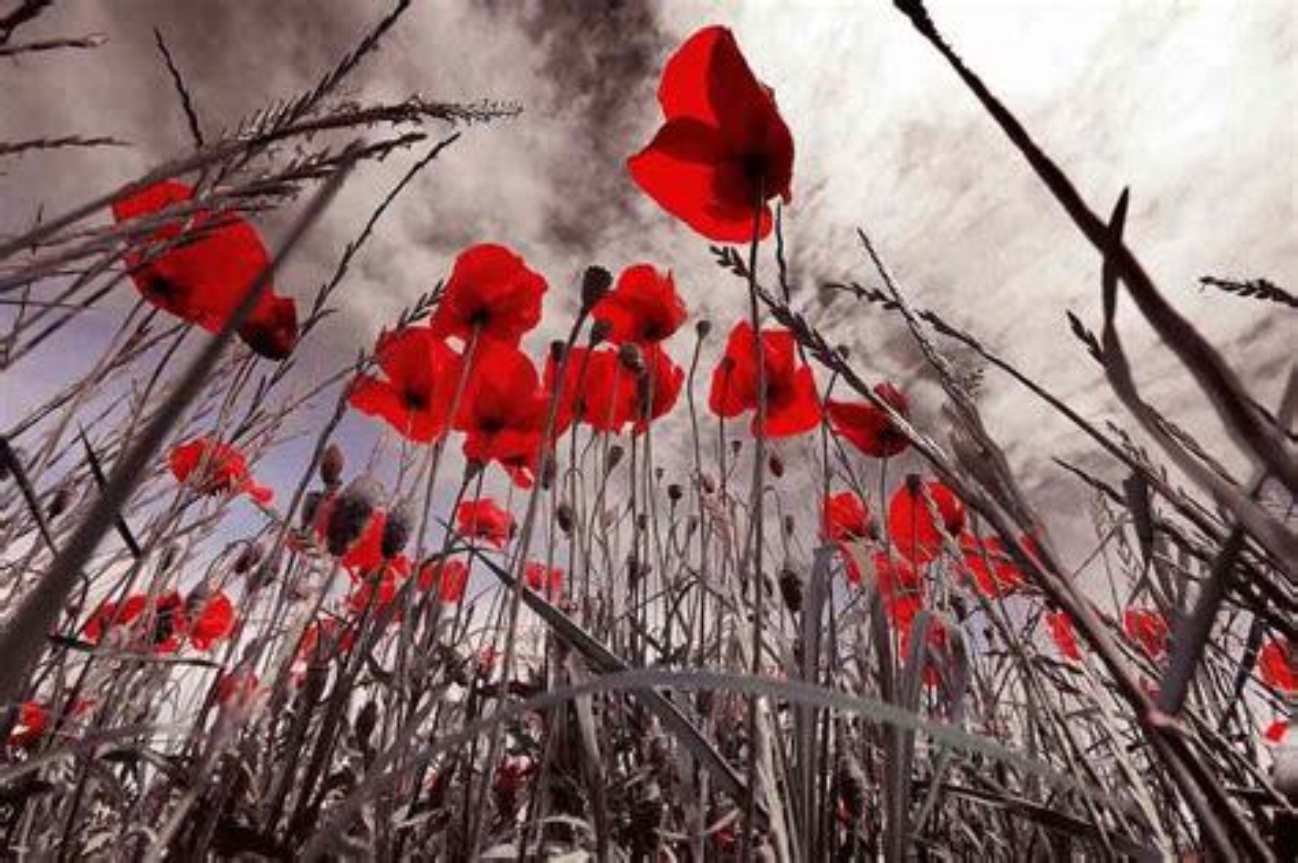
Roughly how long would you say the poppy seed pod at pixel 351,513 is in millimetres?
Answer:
20mm.
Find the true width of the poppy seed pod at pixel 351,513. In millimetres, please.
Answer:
10mm.
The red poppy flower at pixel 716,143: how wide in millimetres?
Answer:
64mm.
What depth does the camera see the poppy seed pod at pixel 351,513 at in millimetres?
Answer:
247mm.
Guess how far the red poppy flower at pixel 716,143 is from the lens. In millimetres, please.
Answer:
306mm.
